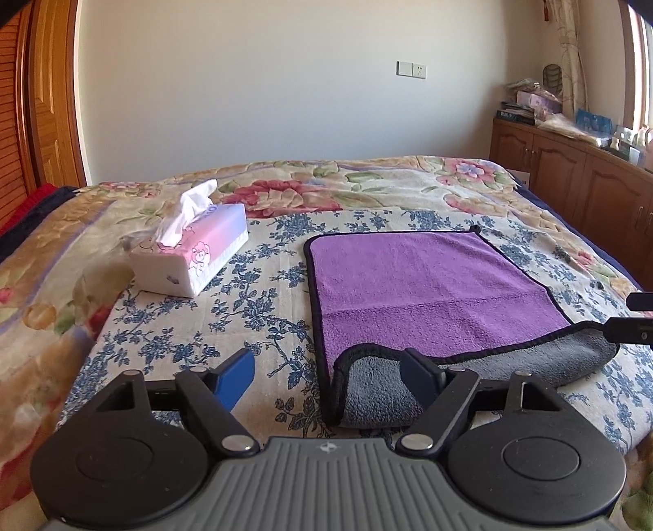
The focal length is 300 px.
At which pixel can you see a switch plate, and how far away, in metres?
(407, 70), 1.254 metres

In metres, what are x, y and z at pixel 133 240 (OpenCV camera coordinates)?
(-0.342, -0.073, 0.447)

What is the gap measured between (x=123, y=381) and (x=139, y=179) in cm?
172.6

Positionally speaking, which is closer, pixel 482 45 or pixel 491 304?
pixel 491 304

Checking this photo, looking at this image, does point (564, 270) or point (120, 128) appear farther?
point (120, 128)

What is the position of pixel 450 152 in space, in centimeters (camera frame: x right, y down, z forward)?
(69.3, -74.6, 153.0)

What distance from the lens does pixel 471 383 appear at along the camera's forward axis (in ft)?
0.281

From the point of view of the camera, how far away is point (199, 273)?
0.293m

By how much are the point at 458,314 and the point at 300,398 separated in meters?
0.163

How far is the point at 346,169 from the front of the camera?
30.48 inches

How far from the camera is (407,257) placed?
366 mm

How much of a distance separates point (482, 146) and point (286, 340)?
5.903ft

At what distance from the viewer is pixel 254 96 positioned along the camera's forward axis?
125.2 cm

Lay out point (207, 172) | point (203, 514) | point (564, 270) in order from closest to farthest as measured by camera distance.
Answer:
point (203, 514), point (564, 270), point (207, 172)

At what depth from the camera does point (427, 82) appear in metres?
1.295

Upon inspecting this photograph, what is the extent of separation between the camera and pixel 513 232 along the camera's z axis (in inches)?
17.59

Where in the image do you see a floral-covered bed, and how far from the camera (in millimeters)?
[367, 184], 713 millimeters

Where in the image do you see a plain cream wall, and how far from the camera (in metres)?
(265, 102), 1.281 metres

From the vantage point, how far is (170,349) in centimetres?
23.1

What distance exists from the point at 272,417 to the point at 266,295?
14.2 centimetres
